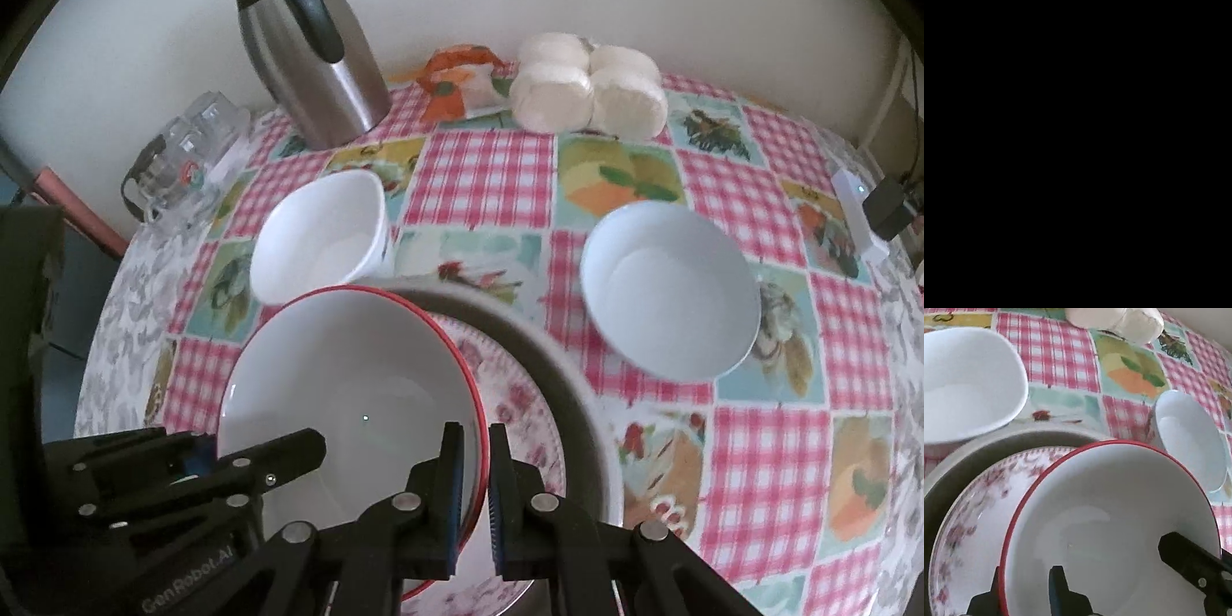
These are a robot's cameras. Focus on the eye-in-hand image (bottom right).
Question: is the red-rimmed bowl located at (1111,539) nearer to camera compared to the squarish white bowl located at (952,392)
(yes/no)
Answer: yes

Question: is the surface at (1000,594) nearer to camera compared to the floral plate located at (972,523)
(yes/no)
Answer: yes

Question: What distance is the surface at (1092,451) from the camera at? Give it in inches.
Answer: approximately 4.5 inches

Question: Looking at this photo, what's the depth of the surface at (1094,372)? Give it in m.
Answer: approximately 0.294 metres

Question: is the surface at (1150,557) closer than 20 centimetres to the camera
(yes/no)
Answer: yes

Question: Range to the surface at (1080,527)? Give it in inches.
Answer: approximately 5.6 inches

